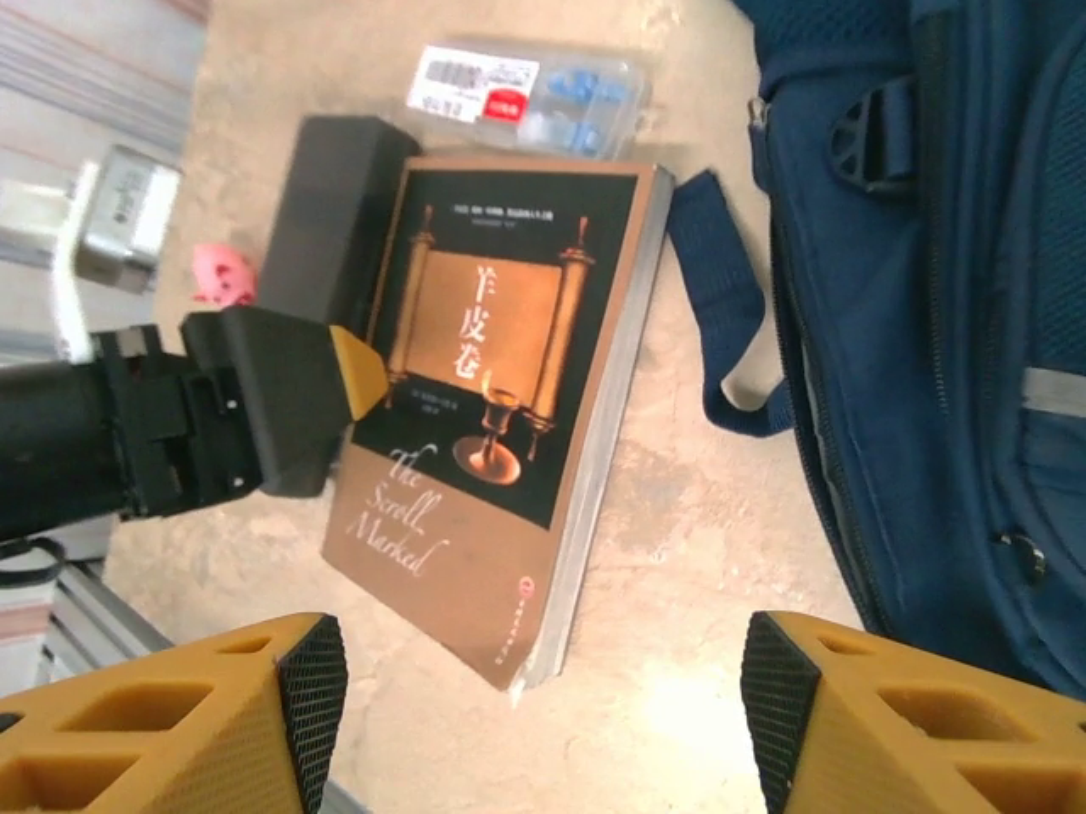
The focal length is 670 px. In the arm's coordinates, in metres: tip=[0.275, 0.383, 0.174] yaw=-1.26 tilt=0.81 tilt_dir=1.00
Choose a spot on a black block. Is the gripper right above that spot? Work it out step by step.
Black block: pixel (333, 204)
Where the gripper would land: (811, 551)
Error right in the image ≈ -0.217 m
Error up in the image ≈ 0.164 m
Image right, in the arm's axes = (cos(yaw), sin(yaw)) = (cos(-1.26), sin(-1.26)) = (0.306, -0.952)
Image up, in the arm's axes = (-sin(yaw), cos(yaw)) = (0.952, 0.306)
Move = error right × image right + error up × image up = -0.217 × (0.306, -0.952) + 0.164 × (0.952, 0.306) = (0.090, 0.257) m
Target = tip + move = (0.275, 0.383) + (0.090, 0.257) = (0.365, 0.640) m
Distance to move = √(0.090² + 0.257²) = 0.272 m
Lined up (within 0.02 m)? 0.272 ≥ 0.02, so no
